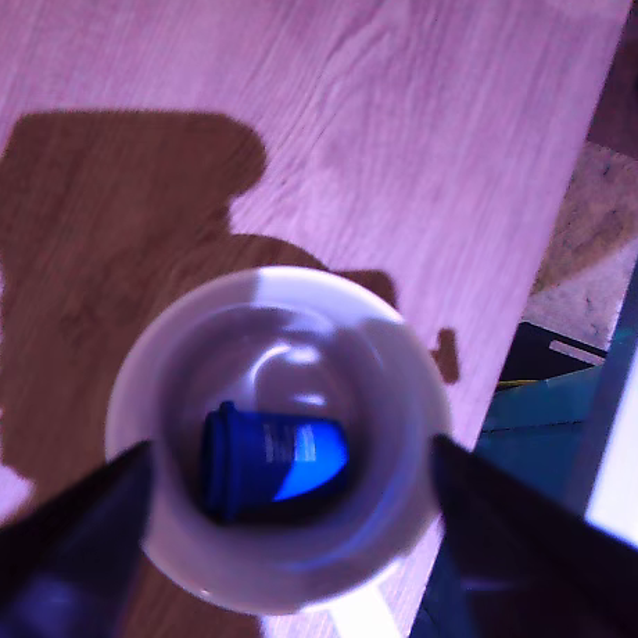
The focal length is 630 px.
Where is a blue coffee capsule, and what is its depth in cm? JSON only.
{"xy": [265, 459], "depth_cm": 16.8}
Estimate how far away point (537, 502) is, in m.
0.098
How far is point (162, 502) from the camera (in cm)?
15.3
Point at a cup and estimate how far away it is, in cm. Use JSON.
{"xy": [298, 341], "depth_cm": 19.6}
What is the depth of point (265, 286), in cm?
15.5
